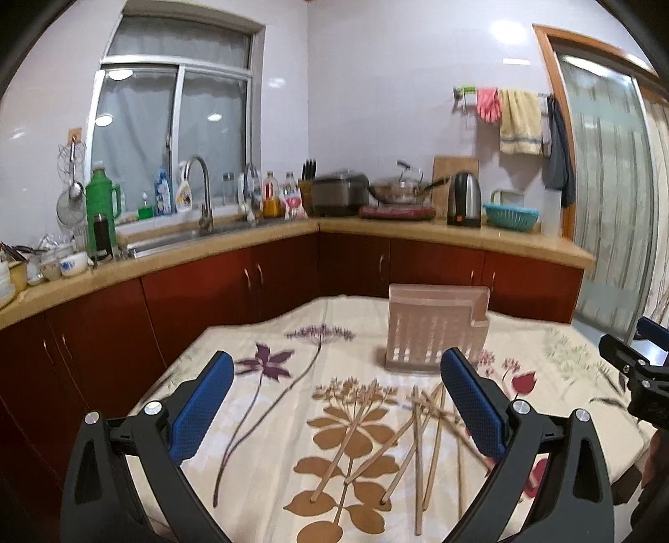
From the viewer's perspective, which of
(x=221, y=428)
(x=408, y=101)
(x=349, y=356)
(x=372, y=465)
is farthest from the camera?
(x=408, y=101)

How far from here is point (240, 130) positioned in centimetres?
145.2

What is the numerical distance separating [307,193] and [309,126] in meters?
0.740

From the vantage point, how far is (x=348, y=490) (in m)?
0.225

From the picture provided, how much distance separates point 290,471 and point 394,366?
26.0 centimetres

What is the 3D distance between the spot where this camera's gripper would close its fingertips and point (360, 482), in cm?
23.2

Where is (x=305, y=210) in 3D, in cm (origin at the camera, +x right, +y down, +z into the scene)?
(-16.8, -38.4, 135.4)

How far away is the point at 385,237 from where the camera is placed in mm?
959

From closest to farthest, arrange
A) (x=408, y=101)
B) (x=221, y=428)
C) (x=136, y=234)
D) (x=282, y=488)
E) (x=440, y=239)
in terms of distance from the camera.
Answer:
(x=282, y=488) < (x=221, y=428) < (x=440, y=239) < (x=136, y=234) < (x=408, y=101)

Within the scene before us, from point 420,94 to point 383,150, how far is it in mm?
442

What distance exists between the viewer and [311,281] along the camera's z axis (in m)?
1.183

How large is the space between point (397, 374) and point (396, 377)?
11mm

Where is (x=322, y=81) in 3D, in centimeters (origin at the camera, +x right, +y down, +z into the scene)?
(-10.3, -149.4, 148.1)

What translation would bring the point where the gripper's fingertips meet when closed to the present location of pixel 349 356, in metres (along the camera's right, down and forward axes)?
(0.028, 0.114, 0.361)

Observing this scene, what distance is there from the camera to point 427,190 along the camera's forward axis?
996 millimetres

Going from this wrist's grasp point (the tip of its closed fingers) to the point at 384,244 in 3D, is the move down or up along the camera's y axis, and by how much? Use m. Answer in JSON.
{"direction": "up", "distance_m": 0.176}

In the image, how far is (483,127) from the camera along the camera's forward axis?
1007 mm

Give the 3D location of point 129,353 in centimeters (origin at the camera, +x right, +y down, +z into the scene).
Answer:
(-62.2, 21.8, 56.2)

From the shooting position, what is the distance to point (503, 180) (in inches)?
41.02

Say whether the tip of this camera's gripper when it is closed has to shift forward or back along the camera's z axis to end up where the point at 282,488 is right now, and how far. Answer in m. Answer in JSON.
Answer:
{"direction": "forward", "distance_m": 0.095}

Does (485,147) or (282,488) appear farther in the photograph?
(485,147)

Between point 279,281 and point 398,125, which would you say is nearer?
point 279,281

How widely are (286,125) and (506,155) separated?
140.4cm

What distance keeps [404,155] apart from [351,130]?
42.0 cm

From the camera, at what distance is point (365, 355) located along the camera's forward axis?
494 millimetres

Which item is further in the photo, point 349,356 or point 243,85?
point 243,85

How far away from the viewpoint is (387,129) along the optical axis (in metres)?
1.346
